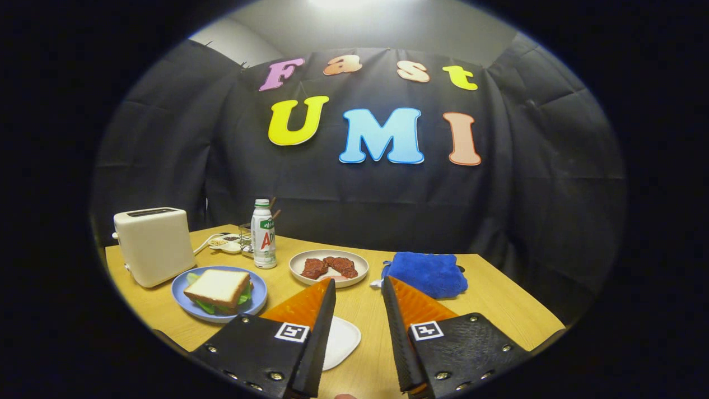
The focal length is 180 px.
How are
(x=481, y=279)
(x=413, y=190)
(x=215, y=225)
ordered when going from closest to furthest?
(x=481, y=279) → (x=413, y=190) → (x=215, y=225)

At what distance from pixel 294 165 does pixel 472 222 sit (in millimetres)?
821

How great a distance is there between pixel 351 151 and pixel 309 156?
0.608 ft

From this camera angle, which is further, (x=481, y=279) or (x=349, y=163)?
(x=349, y=163)

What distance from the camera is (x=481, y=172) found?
621 millimetres

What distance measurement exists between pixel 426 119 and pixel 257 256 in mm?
835

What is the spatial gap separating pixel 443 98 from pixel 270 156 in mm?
881

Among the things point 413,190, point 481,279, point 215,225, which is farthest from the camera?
point 215,225

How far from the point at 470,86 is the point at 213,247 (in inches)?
54.51

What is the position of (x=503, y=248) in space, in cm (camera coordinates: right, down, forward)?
(71.2, 26.6, 60.7)

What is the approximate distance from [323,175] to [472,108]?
797 mm

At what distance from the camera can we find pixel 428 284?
29.3 cm

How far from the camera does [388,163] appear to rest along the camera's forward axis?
693 mm

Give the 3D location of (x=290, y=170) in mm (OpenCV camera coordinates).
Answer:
(-285, -147, 758)

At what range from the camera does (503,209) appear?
0.604m

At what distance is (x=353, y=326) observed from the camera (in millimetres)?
211

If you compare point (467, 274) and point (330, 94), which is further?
point (330, 94)

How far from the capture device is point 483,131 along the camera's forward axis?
0.605 metres

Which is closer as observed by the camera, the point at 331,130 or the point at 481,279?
the point at 481,279

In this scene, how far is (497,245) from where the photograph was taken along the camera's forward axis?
0.614m

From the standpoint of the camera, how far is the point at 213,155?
80.5 cm

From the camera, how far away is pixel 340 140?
2.394 ft

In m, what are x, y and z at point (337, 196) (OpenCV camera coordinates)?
(-0.069, -0.012, 0.728)
